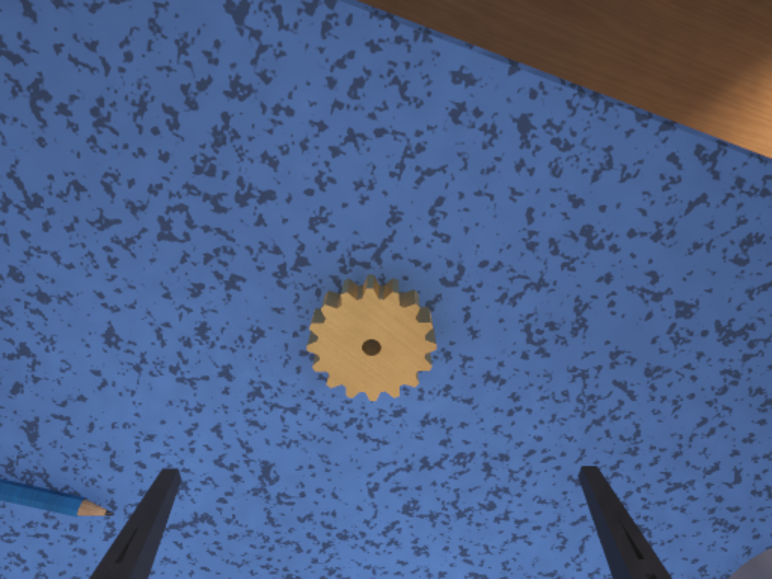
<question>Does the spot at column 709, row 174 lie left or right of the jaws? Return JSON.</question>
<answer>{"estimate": "right"}</answer>
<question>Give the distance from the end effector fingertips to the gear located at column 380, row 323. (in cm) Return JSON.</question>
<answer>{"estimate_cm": 8.0}</answer>
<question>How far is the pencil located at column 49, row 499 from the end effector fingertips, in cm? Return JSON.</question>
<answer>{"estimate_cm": 21.3}</answer>
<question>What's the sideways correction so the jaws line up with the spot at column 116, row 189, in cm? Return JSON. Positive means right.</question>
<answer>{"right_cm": -10.3}</answer>
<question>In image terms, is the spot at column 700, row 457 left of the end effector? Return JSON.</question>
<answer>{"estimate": false}</answer>
